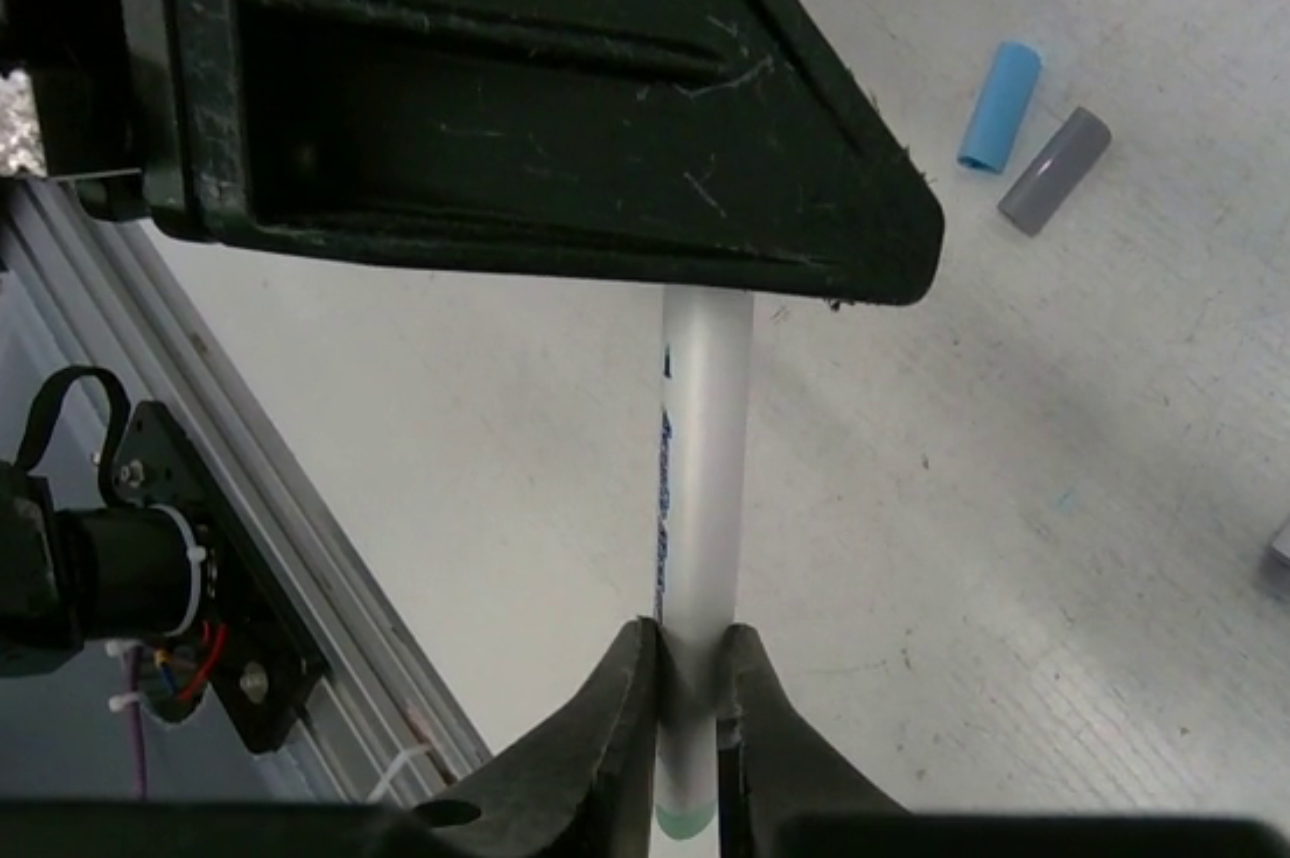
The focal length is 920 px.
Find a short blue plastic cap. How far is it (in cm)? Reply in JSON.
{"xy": [1004, 99], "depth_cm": 23.6}
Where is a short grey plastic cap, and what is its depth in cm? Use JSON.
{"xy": [1083, 141], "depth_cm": 22.8}
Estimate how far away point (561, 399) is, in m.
0.334
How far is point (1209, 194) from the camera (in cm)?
22.0
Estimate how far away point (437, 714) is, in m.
0.381
